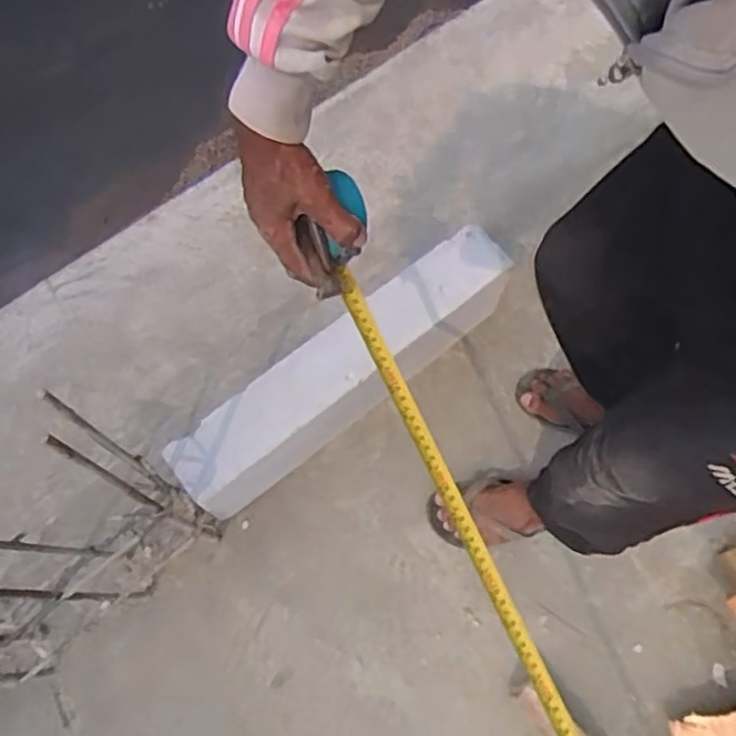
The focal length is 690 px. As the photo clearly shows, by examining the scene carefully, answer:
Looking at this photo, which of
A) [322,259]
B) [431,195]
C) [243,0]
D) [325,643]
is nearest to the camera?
[243,0]

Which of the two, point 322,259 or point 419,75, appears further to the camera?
point 419,75

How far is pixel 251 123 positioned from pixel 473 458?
795 millimetres

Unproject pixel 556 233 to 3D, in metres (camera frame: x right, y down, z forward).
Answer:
(0.218, -0.156, 0.801)

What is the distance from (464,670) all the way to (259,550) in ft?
1.215

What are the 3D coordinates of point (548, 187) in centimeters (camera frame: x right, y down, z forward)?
(35.3, -35.5, 136.2)

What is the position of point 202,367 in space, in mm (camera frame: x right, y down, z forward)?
(-306, -2, 1267)

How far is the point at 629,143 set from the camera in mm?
1381

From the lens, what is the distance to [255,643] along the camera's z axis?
1093mm

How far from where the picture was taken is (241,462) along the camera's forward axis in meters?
0.966

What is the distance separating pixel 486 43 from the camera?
5.048ft

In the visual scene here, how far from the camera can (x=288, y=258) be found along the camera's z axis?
59.2cm

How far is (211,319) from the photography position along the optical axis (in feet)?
4.325

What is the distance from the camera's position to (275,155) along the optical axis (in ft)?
1.729

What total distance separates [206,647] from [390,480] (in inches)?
15.41

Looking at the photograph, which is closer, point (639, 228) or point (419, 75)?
point (639, 228)

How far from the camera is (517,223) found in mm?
1323

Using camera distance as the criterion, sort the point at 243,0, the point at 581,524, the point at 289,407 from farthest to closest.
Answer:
1. the point at 289,407
2. the point at 581,524
3. the point at 243,0

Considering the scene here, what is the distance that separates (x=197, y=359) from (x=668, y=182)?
35.02 inches

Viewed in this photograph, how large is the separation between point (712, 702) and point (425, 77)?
4.202ft

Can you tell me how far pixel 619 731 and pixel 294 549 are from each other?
21.86 inches

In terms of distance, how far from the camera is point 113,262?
1.335 meters

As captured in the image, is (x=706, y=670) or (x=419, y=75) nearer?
(x=706, y=670)
